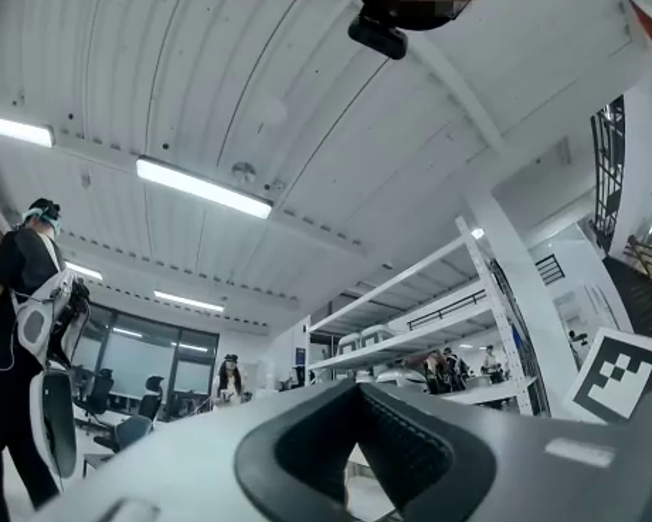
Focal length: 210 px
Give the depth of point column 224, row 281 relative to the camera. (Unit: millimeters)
That's 3541 millimeters.
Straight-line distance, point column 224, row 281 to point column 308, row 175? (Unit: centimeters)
I'd say 251.8 centimeters.
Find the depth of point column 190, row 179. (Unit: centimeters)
Point column 190, row 179 sits about 148.7 centimeters away.
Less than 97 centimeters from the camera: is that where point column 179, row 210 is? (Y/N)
N
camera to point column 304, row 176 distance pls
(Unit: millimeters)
1950 millimeters.
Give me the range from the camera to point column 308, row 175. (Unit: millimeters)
Estimated at 1935 millimeters.
